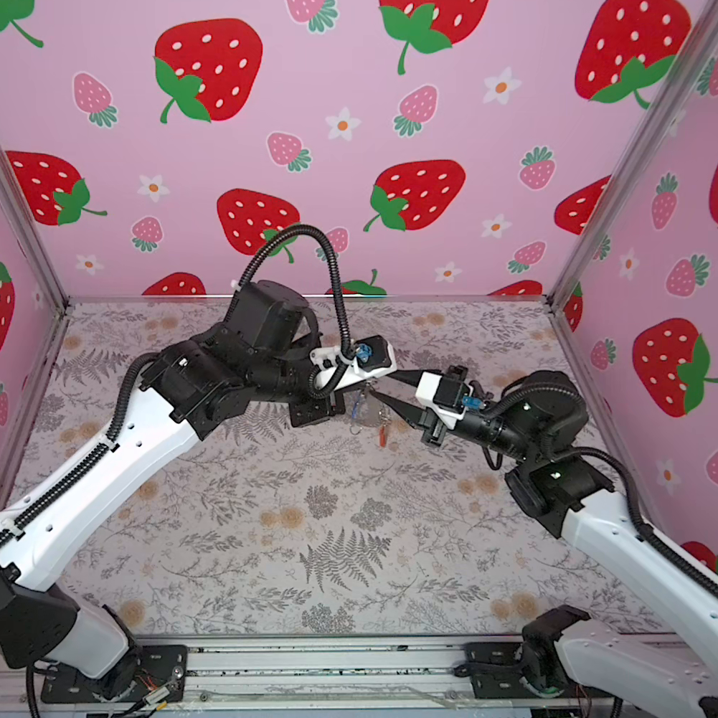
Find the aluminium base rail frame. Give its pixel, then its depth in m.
(343, 691), 0.744 m
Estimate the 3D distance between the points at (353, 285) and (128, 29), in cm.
68.2
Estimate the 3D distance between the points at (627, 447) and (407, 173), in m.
0.699
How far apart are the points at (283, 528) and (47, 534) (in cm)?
54.4
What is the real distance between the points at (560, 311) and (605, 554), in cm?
88.7
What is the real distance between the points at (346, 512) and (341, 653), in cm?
21.6
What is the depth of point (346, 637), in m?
0.787
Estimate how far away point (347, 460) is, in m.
0.981
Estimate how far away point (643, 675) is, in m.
0.535
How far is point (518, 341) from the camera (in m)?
1.167
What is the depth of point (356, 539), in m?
0.886
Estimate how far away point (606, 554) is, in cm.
52.1
